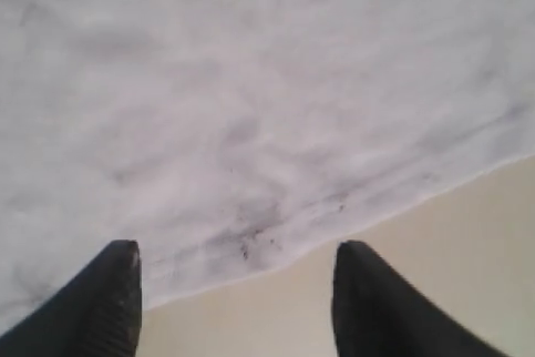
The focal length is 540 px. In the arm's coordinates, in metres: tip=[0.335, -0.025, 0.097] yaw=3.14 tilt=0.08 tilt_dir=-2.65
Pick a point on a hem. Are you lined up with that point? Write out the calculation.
Hem: at (327, 213)
Going straight down, the gripper lands at: (214, 111)
Offset right in the image ≈ 0.054 m
Offset up in the image ≈ -0.049 m
Image right, in the arm's axes = (cos(yaw), sin(yaw)) = (cos(3.14), sin(3.14)) = (-1.000, 0.002)
Image up, in the arm's axes = (-sin(yaw), cos(yaw)) = (-0.002, -1.000)
Move = offset right × image right + offset up × image up = 0.054 × (-1.000, 0.002) + (-0.049) × (-0.002, -1.000) = (-0.054, 0.049) m
Goal = tip + move = (0.335, -0.025) + (-0.054, 0.049) = (0.281, 0.024) m
Length of the move = √((-0.054)² + 0.049²) = 0.073 m
Lined up (within 0.02 m)? 0.073 ≥ 0.02, so no
